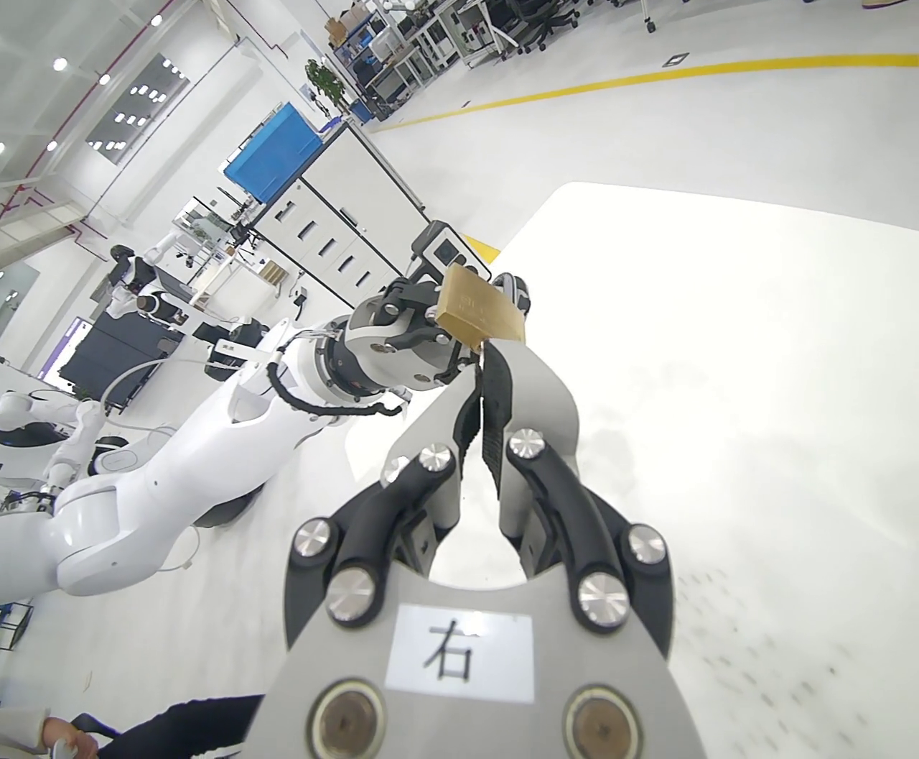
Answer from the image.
Looking through the camera, the white label near (499, 668) is about 0.054 meters away.
A ruler laid along the white label near (499, 668) would read about 0.024 meters.
